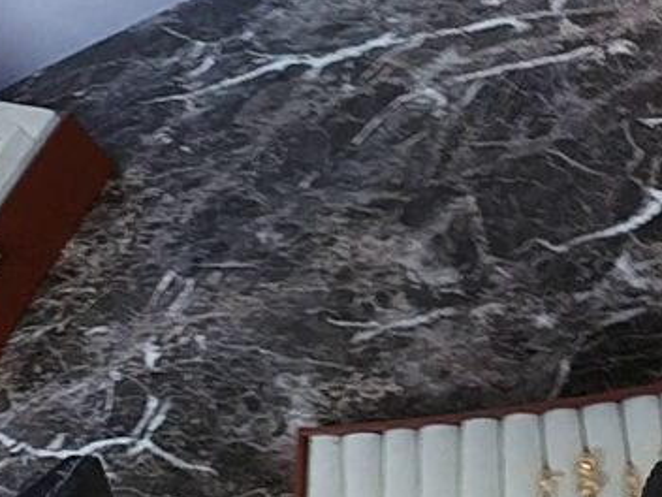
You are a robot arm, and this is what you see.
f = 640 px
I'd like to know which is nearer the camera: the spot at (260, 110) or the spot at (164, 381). The spot at (164, 381)
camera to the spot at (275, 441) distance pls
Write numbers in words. Twenty-eight centimetres
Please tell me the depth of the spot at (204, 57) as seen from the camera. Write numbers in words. Forty-six centimetres
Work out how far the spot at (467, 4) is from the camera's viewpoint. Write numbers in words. Thirty-eight centimetres
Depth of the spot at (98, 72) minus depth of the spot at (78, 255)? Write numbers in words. Eleven centimetres
